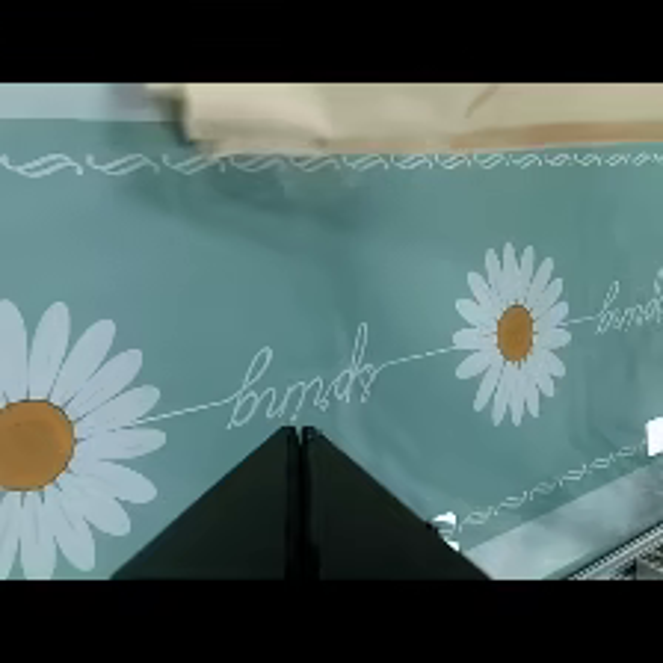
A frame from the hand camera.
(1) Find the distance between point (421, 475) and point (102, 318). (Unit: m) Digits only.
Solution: 0.221
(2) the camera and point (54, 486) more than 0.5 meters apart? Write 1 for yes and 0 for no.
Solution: 0
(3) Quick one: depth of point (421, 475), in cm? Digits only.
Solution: 43.2
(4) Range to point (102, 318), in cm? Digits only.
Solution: 30.7
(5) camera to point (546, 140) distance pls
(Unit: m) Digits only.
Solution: 0.486
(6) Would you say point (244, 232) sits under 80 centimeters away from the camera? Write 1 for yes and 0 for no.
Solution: 1
